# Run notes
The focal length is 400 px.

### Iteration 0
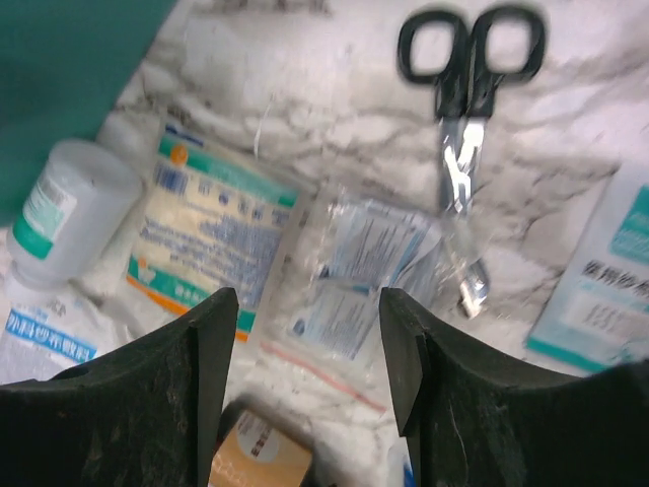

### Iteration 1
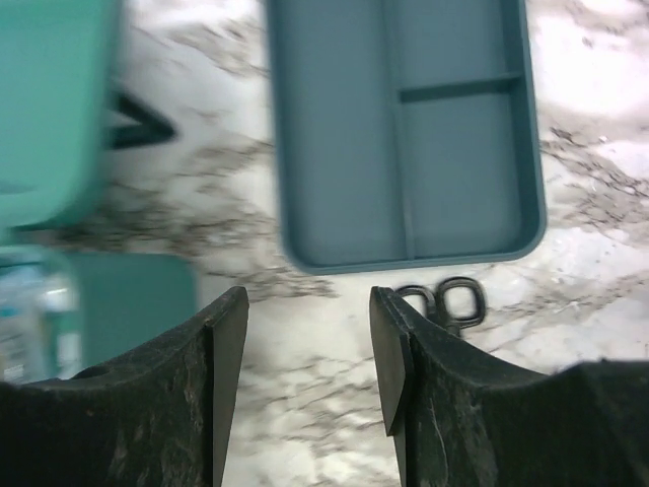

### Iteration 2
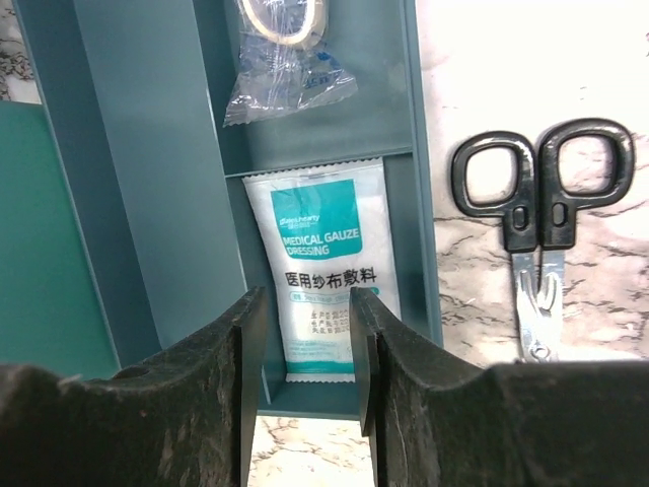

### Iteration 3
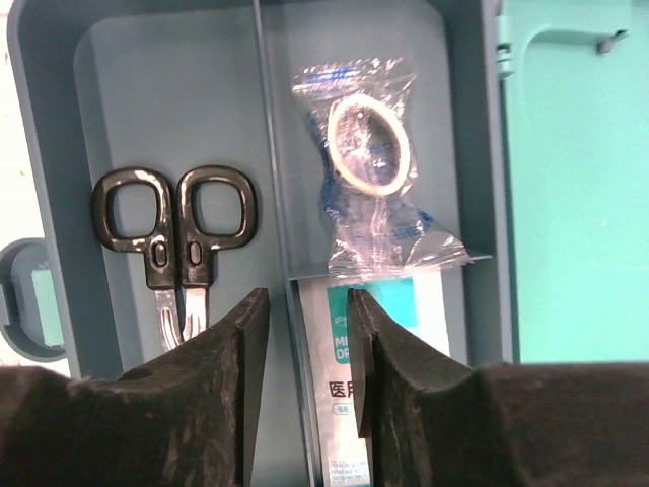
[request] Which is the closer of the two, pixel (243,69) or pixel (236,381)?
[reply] Pixel (236,381).
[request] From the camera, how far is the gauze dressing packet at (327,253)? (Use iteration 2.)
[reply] 0.174 m.
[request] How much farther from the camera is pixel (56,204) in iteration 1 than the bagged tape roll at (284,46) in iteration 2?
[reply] 0.024 m.
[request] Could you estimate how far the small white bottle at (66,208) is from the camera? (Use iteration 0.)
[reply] 0.195 m.
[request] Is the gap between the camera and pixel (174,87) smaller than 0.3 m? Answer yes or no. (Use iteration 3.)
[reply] Yes.
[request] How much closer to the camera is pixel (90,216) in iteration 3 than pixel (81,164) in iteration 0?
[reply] 0.047 m.
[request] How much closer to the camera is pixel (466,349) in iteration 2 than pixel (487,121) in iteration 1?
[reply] 0.078 m.
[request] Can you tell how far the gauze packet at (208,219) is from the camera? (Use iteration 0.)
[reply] 0.202 m.
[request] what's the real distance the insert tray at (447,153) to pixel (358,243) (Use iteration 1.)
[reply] 0.081 m.
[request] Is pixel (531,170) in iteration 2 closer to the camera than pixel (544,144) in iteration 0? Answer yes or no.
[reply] Yes.
